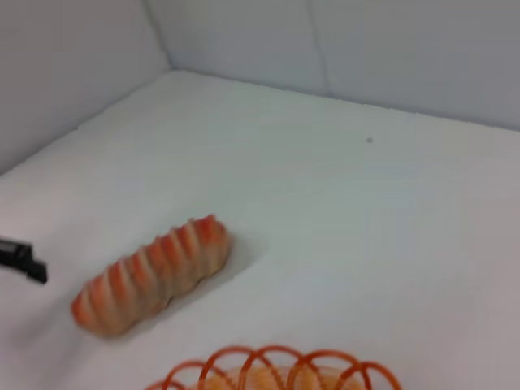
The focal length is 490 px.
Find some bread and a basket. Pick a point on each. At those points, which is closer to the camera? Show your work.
Bread: pixel (138, 286), depth ≈ 40.4 cm
Basket: pixel (304, 375), depth ≈ 29.3 cm
Comparison: 29.3 < 40.4
Closer to the camera: basket
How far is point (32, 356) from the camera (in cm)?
43.3
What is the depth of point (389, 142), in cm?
48.4
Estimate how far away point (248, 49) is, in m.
0.695
